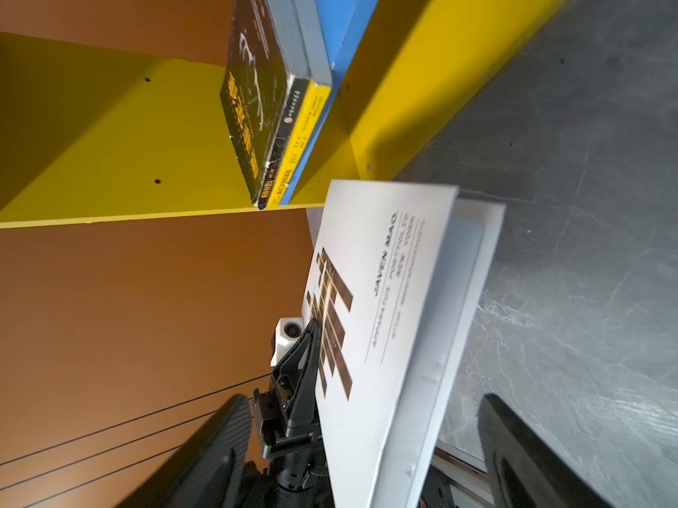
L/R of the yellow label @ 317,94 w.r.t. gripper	Left
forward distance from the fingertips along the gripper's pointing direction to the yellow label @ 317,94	15 centimetres
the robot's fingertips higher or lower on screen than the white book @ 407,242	Lower
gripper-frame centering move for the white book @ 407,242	Right: 2 centimetres, then up: 3 centimetres
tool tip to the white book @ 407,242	7 centimetres
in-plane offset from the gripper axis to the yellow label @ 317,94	Left: 3 centimetres, then up: 9 centimetres
